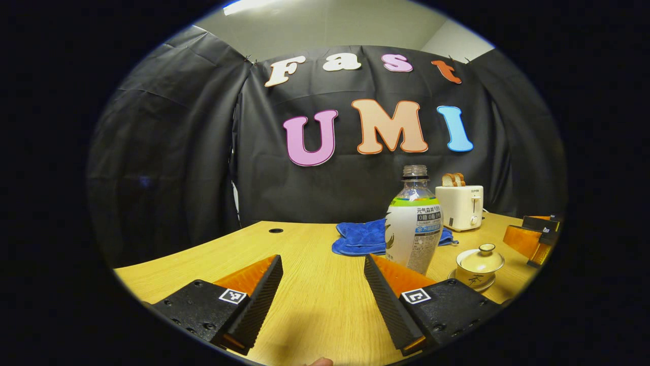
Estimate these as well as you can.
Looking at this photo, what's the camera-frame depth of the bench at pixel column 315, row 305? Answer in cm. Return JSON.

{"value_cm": 15.8}

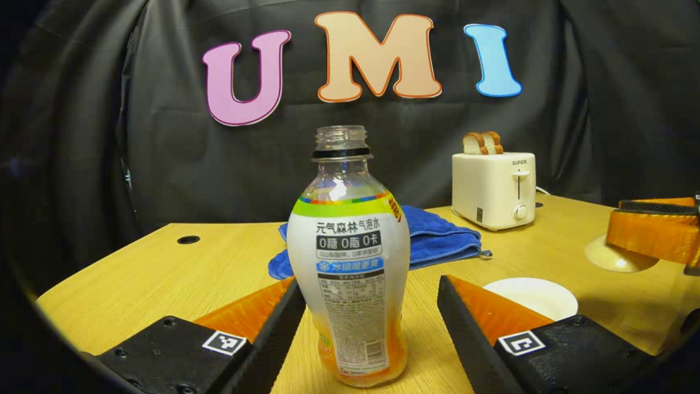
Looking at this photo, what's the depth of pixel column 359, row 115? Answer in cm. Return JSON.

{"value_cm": 63.4}

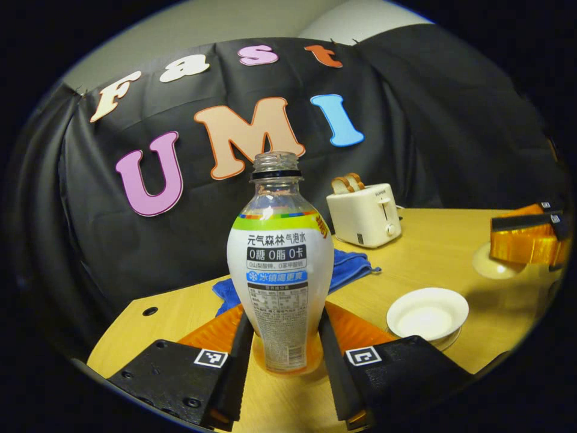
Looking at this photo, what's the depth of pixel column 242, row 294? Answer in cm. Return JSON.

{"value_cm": 9.3}

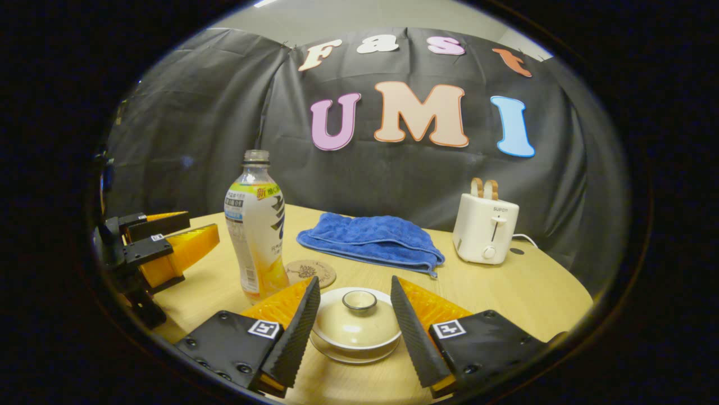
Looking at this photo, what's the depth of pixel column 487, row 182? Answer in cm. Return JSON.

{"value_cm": 43.9}

